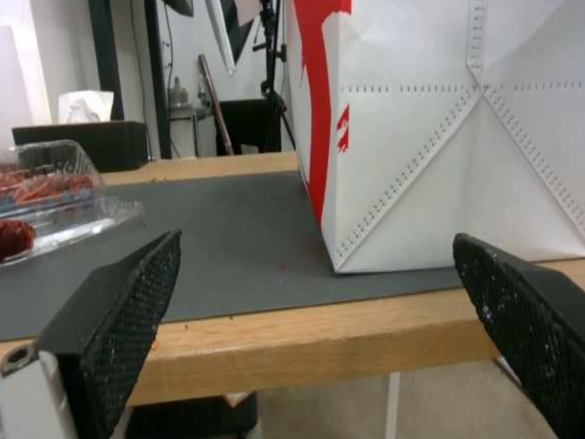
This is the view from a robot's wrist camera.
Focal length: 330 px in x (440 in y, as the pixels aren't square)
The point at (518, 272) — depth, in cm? ~9.2 cm
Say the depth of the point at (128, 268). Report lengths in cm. ~9.1 cm
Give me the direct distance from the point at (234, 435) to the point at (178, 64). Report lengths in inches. ~84.3 in
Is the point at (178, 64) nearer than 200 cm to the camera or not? nope
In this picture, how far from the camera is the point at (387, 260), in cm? ~23.5 cm
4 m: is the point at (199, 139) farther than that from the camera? nope
